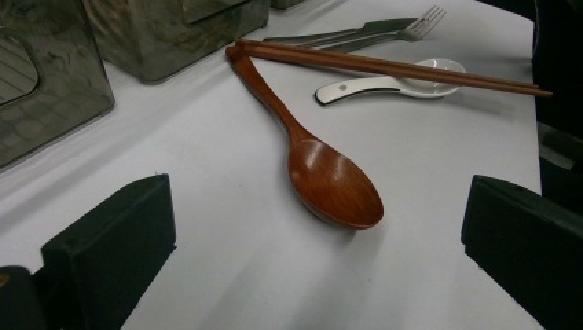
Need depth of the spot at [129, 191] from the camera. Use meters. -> 0.072
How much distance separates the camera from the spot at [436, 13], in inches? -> 14.5
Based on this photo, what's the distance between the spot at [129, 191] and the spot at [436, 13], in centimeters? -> 41.8
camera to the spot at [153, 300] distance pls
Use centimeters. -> 12.2
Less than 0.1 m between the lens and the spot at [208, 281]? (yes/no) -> no
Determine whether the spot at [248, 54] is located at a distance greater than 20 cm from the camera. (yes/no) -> yes
